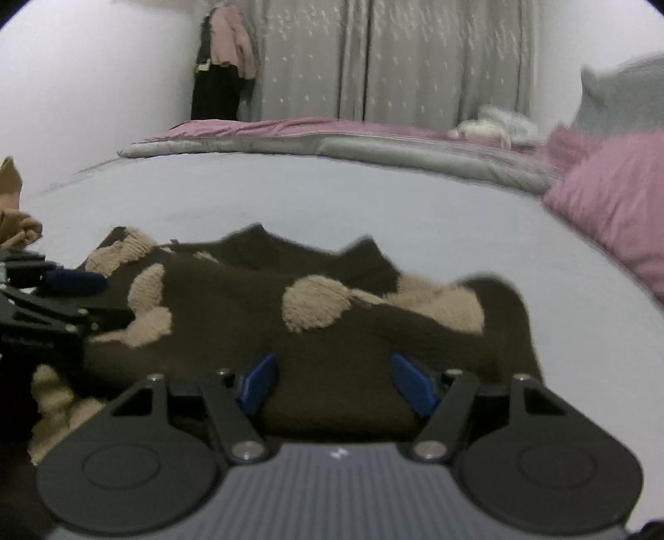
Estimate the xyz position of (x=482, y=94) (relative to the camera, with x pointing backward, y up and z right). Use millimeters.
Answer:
(-1803, 1431, 1078)

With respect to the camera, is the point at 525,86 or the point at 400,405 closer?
the point at 400,405

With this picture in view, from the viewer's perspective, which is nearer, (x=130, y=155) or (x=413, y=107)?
(x=130, y=155)

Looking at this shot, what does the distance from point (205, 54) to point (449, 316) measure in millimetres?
2724

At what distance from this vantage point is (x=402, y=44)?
1.70 m

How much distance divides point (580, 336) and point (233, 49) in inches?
106.26

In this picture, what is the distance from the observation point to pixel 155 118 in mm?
1764

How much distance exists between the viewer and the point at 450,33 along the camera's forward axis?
61.83 inches

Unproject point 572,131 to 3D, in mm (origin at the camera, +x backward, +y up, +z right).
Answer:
(-879, 638, 971)

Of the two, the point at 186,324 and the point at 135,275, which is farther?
the point at 135,275

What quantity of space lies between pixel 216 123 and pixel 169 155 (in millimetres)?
330

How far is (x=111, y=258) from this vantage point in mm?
224

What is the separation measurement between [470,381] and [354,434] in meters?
0.05

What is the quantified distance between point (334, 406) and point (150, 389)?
2.66 inches

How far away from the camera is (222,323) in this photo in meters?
0.17

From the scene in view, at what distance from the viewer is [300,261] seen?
0.867 ft

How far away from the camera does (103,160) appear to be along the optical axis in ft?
4.77

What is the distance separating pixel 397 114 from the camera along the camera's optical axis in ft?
6.53

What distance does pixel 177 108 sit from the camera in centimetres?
194.6

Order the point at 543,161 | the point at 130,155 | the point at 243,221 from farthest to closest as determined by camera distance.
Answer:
the point at 130,155 > the point at 543,161 > the point at 243,221

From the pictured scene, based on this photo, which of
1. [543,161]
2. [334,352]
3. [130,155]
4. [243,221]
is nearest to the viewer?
[334,352]

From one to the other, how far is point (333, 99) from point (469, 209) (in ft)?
6.55

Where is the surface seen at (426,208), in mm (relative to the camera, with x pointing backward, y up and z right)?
(-491, 129, 147)
